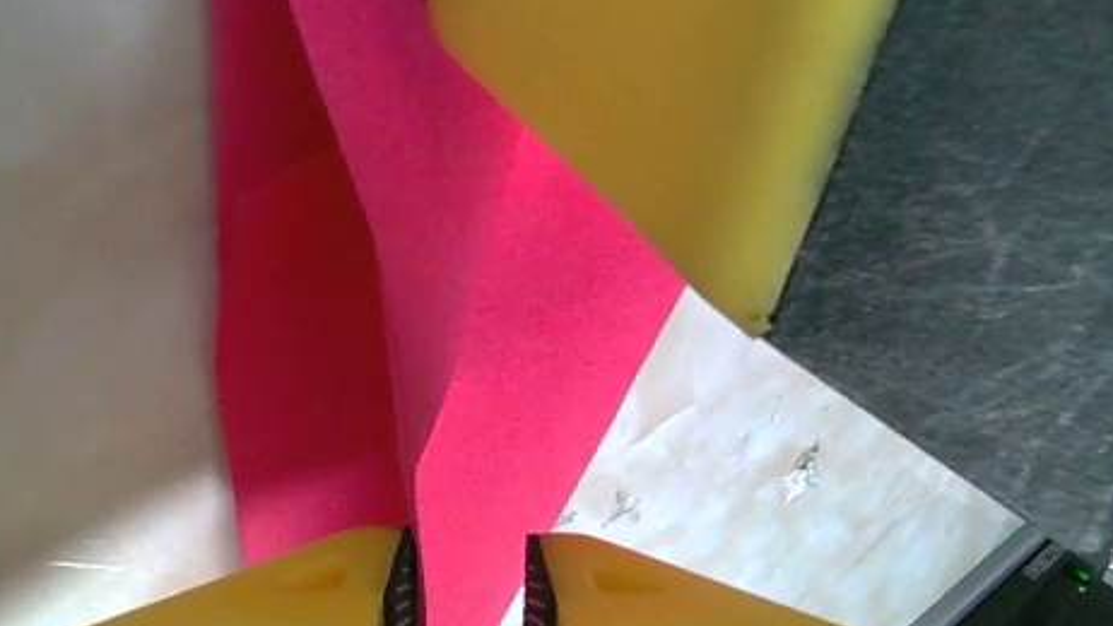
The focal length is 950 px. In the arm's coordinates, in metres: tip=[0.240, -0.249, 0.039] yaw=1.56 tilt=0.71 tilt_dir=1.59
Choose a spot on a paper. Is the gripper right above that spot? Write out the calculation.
Paper: pixel (442, 316)
Going straight down, the gripper lands at: (349, 466)
Error right in the picture ~ 0.014 m
Error up in the picture ~ 0.015 m
Picture right, in the arm's axes = (cos(yaw), sin(yaw)) = (cos(1.56), sin(1.56)) = (0.011, 1.000)
Picture up, in the arm's axes = (-sin(yaw), cos(yaw)) = (-1.000, 0.011)
Move = error right * picture right + error up * picture up = 0.014 * (0.011, 1.000) + 0.015 * (-1.000, 0.011) = (-0.015, 0.014) m
Target = tip + move = (0.240, -0.249) + (-0.015, 0.014) = (0.225, -0.235) m
Length of the move = sqrt((-0.015)**2 + 0.014**2) = 0.021 m
Lined up (within 0.02 m)? 0.021 >= 0.02, so no
